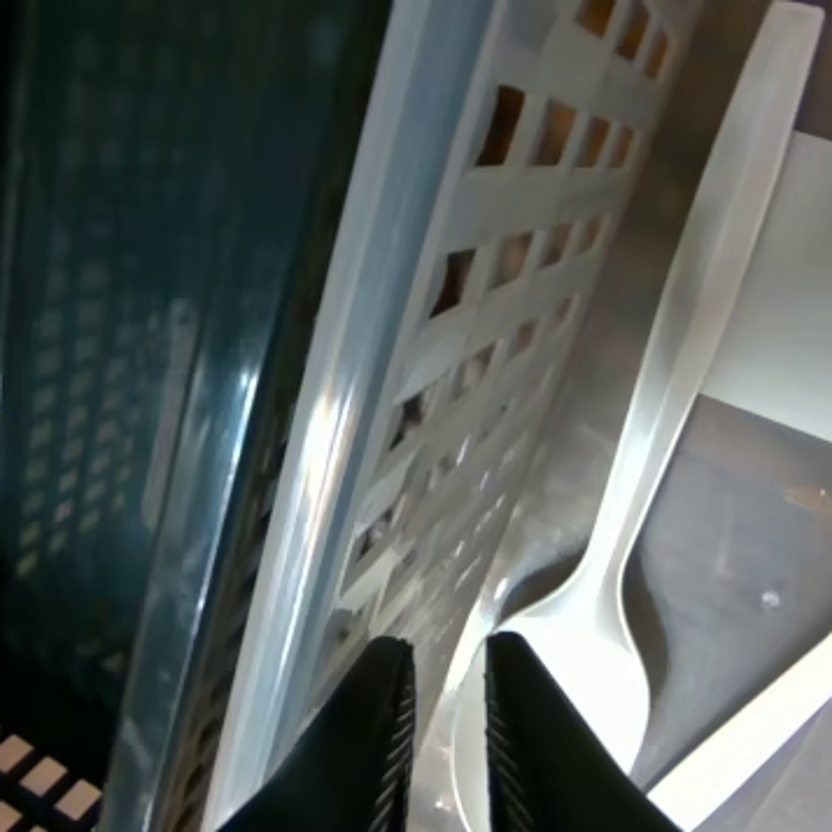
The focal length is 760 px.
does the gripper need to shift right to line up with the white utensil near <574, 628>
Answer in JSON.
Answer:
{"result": true}
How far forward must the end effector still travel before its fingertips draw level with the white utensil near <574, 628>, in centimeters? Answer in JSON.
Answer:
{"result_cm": 5.2}
